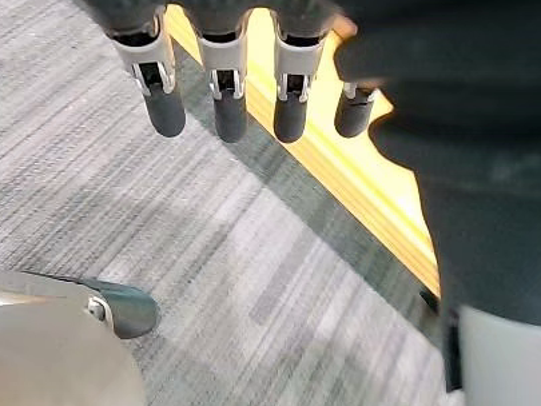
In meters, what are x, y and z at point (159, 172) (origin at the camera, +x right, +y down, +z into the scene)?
(-0.153, -0.041, 0.560)

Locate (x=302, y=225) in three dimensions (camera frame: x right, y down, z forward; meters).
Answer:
(0.051, 0.035, 0.635)

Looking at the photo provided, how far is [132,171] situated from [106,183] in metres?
0.038

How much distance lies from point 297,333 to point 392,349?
0.571 ft

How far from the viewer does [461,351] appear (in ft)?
0.252

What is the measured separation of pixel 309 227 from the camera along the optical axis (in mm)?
640

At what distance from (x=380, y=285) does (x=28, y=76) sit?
1.948ft

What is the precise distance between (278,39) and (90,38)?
1.759ft

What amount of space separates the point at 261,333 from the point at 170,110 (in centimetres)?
45.1

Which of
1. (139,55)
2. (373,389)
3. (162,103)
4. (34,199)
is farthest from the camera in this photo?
(373,389)

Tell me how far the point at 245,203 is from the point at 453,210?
1.782 feet

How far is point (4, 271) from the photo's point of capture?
45.5cm

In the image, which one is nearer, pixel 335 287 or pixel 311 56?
pixel 311 56

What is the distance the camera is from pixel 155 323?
0.507m

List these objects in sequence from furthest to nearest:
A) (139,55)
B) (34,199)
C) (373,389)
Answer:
(373,389) → (34,199) → (139,55)

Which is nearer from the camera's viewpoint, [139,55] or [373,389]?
[139,55]

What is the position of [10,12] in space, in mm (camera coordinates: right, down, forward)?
(-342, -250, 531)

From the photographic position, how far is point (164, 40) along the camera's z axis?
129mm

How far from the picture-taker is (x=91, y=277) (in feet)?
1.607

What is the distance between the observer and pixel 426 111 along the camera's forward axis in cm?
6.1

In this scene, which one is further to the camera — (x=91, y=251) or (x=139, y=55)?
(x=91, y=251)

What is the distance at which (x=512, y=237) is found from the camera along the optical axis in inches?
2.32

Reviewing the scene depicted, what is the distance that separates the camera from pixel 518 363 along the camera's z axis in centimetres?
6.6
